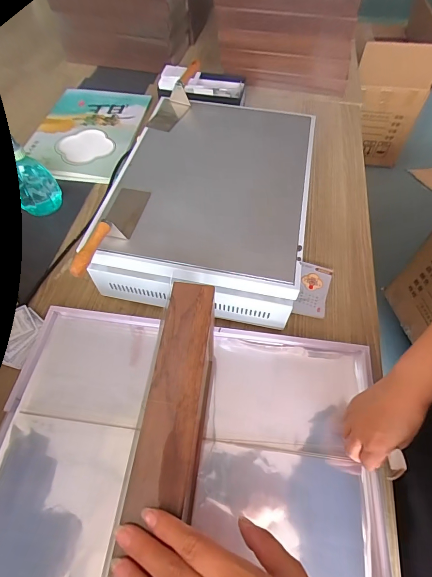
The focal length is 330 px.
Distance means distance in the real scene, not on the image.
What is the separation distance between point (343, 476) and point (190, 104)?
27.03 inches

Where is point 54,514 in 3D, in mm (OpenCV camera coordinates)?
(-200, 281, 411)

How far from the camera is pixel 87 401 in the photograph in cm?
48.2

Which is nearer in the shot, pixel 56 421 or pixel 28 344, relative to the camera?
pixel 56 421

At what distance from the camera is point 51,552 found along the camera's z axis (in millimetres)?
389

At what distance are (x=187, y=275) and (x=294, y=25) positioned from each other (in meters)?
0.74

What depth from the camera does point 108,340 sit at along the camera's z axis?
530 millimetres

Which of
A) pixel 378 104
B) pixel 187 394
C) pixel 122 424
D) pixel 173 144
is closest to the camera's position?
pixel 187 394

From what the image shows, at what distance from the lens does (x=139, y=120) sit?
2.720 ft

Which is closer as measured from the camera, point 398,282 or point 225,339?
point 225,339

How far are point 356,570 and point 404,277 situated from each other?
0.94 metres

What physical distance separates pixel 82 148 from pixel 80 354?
491 millimetres

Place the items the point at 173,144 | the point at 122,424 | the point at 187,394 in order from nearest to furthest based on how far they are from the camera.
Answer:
the point at 187,394 → the point at 122,424 → the point at 173,144

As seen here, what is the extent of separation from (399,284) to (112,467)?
107.4 centimetres

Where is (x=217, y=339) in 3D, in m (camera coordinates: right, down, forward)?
(0.002, 0.081, 0.522)

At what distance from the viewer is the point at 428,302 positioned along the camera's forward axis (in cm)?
98.6

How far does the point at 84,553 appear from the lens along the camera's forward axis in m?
0.39

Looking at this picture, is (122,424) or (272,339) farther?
(272,339)

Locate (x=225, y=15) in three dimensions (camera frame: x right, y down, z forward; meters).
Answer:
(0.024, -0.654, 0.790)

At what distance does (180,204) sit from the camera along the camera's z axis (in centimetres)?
51.9

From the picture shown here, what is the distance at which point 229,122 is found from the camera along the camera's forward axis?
1.978 feet

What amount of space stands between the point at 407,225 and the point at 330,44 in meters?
0.71

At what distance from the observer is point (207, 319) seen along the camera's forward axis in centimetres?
33.0
